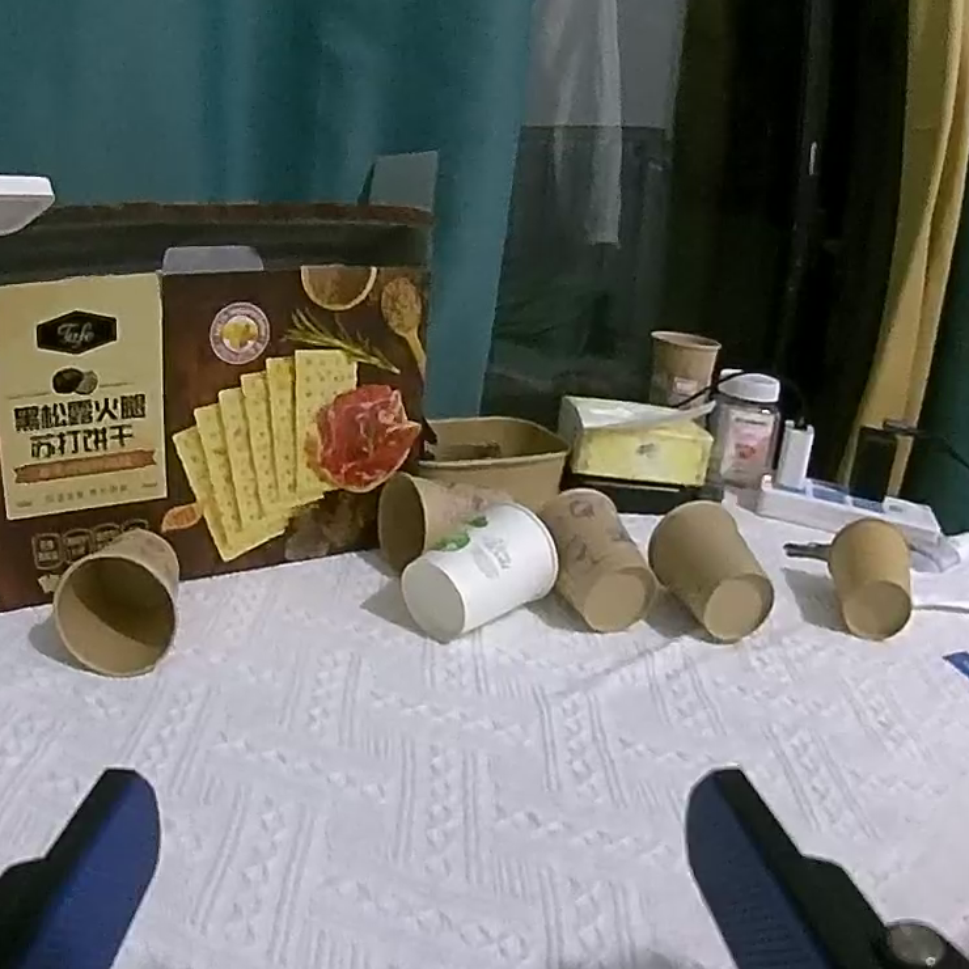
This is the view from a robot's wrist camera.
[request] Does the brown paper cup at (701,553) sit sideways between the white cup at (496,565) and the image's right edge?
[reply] yes
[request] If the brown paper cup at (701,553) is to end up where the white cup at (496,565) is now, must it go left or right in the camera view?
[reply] left
